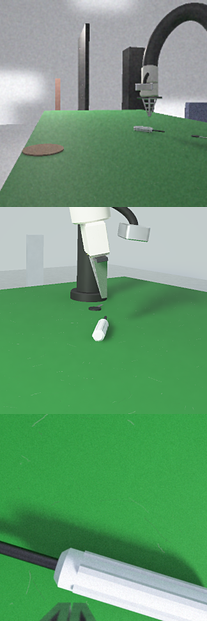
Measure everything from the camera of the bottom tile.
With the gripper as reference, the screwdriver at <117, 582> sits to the right.
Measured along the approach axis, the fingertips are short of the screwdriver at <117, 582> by 39 millimeters.
